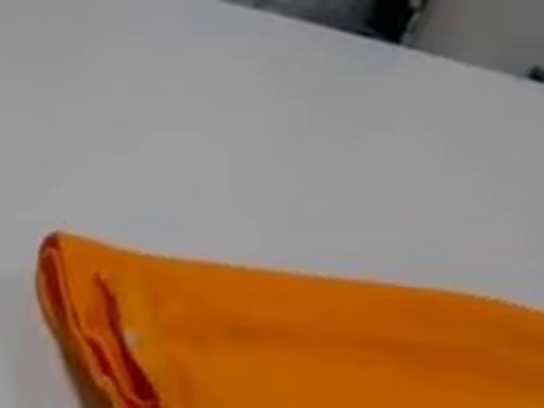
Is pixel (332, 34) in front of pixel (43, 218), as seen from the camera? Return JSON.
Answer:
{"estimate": false}
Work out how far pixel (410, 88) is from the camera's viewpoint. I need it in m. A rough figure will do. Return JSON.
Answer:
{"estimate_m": 0.57}
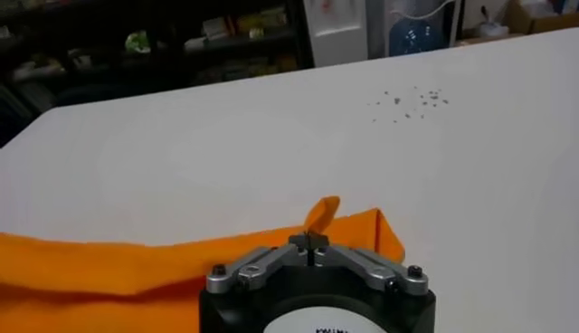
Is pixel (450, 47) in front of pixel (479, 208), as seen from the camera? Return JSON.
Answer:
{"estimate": false}
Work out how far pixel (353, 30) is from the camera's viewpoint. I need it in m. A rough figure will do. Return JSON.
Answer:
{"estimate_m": 1.52}
